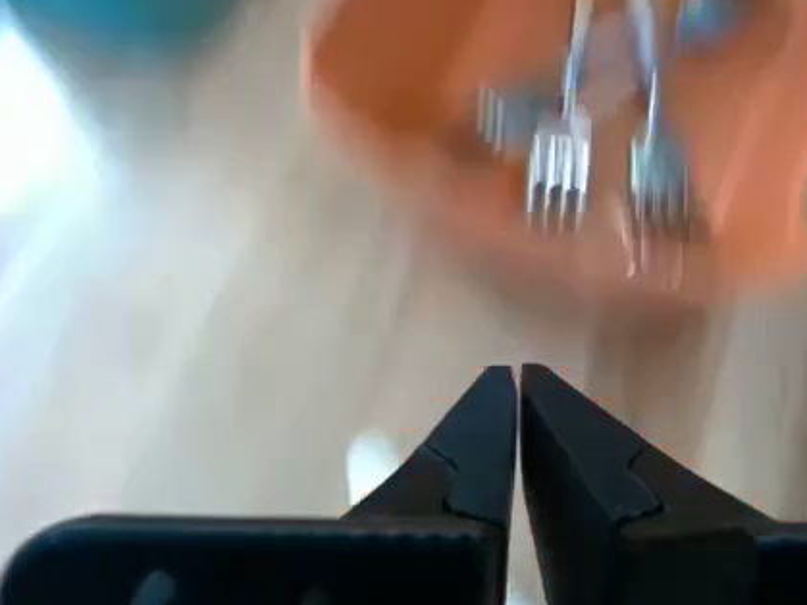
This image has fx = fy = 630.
Camera view: the red bin at x=420, y=164 left or right of the gripper?
Answer: left
Robot, how far forward along the gripper's pointing direction is the red bin at x=420, y=164 from your fingertips? Use centimeters.
Answer: 14.2
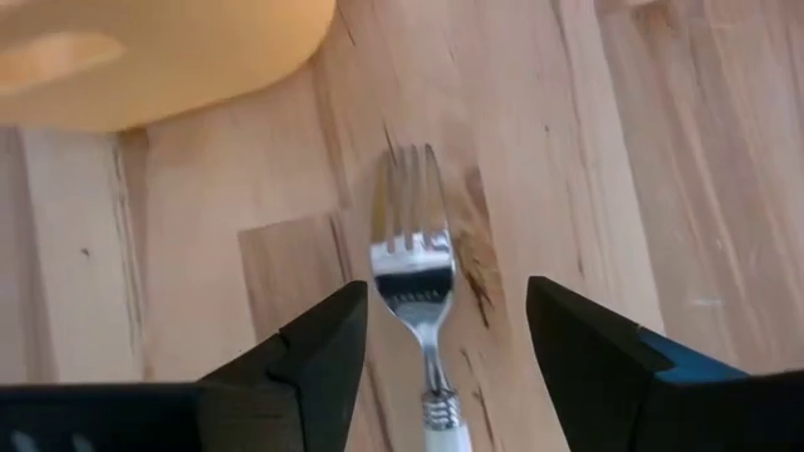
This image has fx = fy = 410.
Robot, how far forward along the gripper's pointing direction is the white-handled fork at x=415, y=269 from your fingertips? Use centimeters.
Answer: 0.7
